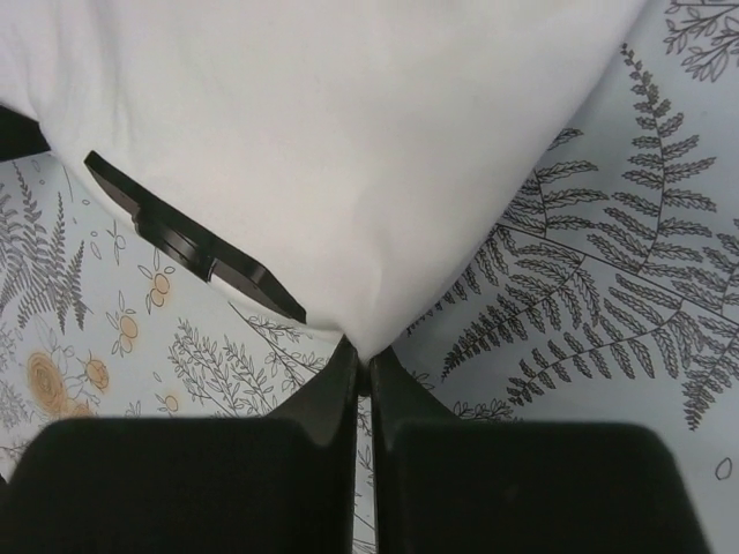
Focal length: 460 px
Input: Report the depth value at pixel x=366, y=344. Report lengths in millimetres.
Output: 126 mm
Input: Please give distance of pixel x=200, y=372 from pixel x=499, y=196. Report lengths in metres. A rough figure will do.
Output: 0.15 m
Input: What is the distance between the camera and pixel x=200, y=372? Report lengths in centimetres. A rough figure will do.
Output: 20 cm
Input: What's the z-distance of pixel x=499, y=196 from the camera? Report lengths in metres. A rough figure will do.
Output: 0.12 m
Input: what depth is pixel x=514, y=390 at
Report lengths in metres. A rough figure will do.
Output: 0.14 m
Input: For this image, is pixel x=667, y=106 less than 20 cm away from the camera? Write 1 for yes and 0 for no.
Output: 1
